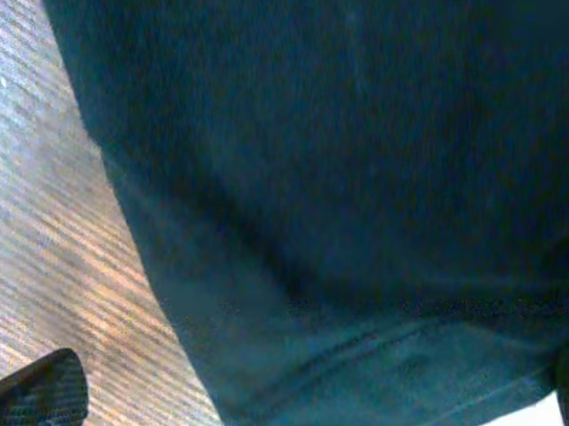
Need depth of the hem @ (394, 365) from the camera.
9.6 cm
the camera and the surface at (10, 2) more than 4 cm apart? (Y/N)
Y
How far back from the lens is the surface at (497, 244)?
8.9 cm
